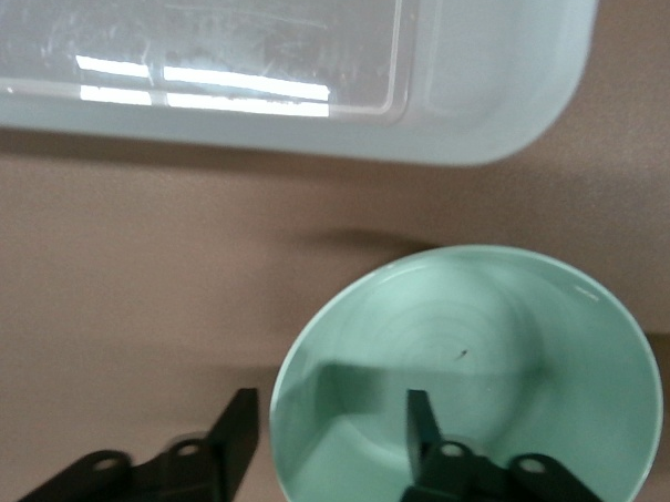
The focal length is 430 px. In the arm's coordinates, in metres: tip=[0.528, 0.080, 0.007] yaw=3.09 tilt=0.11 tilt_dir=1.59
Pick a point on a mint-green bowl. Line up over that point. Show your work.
Mint-green bowl: at (533, 362)
Where the gripper would land: (331, 427)
Gap right in the picture ≈ 0.080 m
Gap up in the picture ≈ 0.019 m
Picture right, in the arm's axes = (cos(yaw), sin(yaw)) = (cos(3.09), sin(3.09)) = (-0.999, 0.052)
Picture up, in the arm's axes = (-sin(yaw), cos(yaw)) = (-0.052, -0.999)
Move = gap right · picture right + gap up · picture up = 0.080 · (-0.999, 0.052) + 0.019 · (-0.052, -0.999) = (-0.081, -0.015) m
Target = tip + move = (0.528, 0.080) + (-0.081, -0.015) = (0.447, 0.065) m
Distance to move = √((-0.081)² + (-0.015)²) = 0.082 m
Lined up already (within 0.02 m)? 0.082 ≥ 0.02, so no
